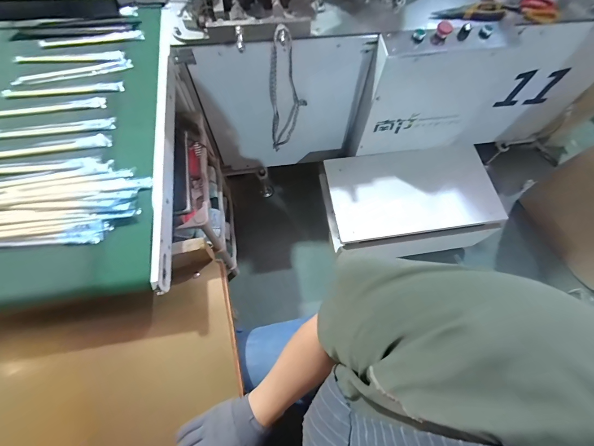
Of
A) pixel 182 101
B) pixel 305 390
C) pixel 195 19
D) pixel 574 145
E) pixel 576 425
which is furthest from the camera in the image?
pixel 574 145

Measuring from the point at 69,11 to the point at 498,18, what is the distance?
1014 millimetres

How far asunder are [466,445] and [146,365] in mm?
637

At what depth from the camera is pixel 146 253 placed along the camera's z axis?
0.462m

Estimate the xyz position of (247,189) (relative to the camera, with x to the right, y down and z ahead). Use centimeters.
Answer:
(-20.6, -14.0, 118.8)

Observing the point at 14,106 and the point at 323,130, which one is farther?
the point at 323,130

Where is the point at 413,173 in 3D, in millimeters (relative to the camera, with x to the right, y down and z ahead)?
(420, -178, 1001)

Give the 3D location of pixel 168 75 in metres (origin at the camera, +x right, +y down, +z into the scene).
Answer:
(-0.280, -0.321, 0.630)

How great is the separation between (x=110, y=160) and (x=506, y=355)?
60.6 cm

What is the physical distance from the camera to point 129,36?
65.4cm

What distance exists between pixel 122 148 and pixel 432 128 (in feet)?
2.907

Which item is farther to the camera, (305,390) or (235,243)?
(235,243)

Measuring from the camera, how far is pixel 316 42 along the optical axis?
2.566 ft

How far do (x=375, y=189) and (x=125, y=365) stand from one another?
2.728 feet

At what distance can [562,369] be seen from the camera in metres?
0.121

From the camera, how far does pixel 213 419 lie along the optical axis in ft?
1.446

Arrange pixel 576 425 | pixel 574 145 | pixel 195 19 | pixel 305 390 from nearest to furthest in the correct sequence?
pixel 576 425
pixel 305 390
pixel 195 19
pixel 574 145

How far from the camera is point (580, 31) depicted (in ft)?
2.448

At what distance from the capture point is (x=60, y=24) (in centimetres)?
66.1

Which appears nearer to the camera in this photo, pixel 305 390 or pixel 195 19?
pixel 305 390

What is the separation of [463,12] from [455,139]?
0.381m

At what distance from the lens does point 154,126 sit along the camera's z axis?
0.561 meters

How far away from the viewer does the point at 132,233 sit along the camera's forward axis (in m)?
0.466
